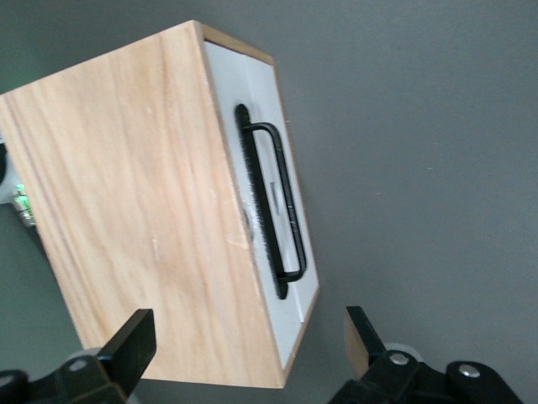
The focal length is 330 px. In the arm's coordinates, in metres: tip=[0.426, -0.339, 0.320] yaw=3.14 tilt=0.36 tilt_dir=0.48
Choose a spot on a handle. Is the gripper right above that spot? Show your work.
Handle: at (290, 209)
Where the gripper would land: (337, 193)
Error right in the image ≈ -0.024 m
Error up in the image ≈ 0.017 m (measured parallel to the ground, though from here the point appears below the landing spot)
Image right, in the arm's axes = (cos(yaw), sin(yaw)) = (cos(3.14), sin(3.14)) = (-1.000, 0.002)
Image up, in the arm's axes = (-sin(yaw), cos(yaw)) = (-0.002, -1.000)
Move = error right × image right + error up × image up = -0.024 × (-1.000, 0.002) + 0.017 × (-0.002, -1.000) = (0.024, -0.017) m
New position = tip + move = (0.426, -0.339) + (0.024, -0.017) = (0.450, -0.356) m
Length of the move = √(0.024² + (-0.017)²) = 0.029 m
Lined up (within 0.02 m)? 0.029 ≥ 0.02, so no
